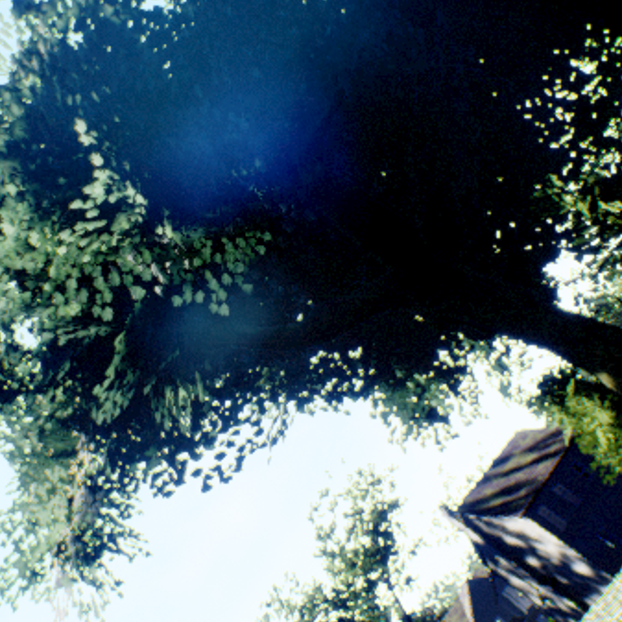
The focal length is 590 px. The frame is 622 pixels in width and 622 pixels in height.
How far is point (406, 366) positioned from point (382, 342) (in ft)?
8.38

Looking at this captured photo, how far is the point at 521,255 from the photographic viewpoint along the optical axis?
109 feet

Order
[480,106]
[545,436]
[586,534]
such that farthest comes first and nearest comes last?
[545,436], [586,534], [480,106]

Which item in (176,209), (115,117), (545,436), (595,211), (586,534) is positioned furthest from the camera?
(545,436)

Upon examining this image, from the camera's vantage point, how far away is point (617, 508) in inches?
1970

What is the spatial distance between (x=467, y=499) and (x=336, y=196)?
41.3m

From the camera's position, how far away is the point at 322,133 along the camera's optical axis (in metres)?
21.9

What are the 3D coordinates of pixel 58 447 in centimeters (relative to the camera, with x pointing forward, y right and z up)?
(2546, -1129, -593)

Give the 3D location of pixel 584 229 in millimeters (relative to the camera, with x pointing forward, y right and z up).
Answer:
(13843, 5820, 1895)

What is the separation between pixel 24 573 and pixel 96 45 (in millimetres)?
21328

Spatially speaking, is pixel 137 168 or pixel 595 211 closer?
pixel 595 211

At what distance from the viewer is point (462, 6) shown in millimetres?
20037

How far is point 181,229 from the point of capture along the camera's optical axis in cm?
1579

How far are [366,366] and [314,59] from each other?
15149 millimetres

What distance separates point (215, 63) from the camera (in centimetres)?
1695

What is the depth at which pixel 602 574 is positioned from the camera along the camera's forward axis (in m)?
47.0

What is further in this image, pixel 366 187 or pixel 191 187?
pixel 366 187

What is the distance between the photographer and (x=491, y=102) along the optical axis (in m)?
25.6

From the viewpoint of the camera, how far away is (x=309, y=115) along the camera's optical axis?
23.4 metres

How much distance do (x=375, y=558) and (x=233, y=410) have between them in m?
34.5

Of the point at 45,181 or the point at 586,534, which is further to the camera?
the point at 586,534

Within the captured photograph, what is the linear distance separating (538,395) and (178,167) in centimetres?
1975

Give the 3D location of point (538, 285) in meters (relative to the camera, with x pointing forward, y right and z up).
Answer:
(35.09, 12.21, 1.73)
